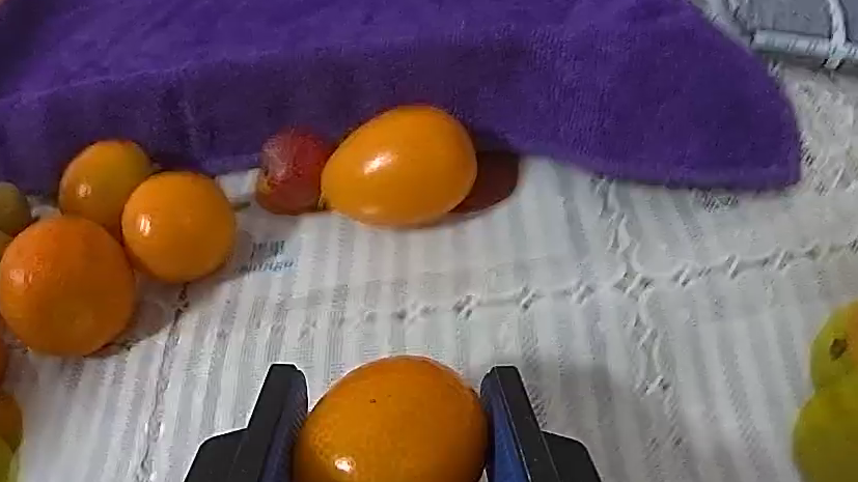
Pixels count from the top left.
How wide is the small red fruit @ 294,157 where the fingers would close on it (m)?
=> about 0.019 m
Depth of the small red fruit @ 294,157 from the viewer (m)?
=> about 0.184 m
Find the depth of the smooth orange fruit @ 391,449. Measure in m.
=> about 0.095 m
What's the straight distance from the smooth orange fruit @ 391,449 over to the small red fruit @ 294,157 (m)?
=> about 0.108 m
